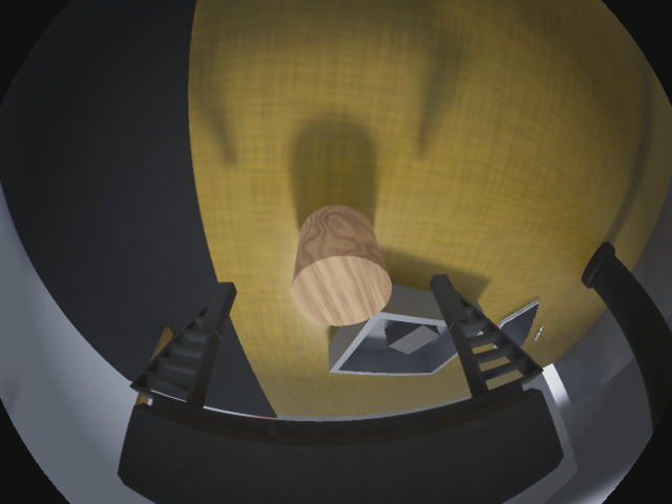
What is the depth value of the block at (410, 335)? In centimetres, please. 20
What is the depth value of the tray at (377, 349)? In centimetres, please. 25
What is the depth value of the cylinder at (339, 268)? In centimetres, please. 11
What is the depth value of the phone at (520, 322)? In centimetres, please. 25
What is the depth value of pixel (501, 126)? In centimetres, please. 11
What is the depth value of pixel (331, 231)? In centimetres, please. 12
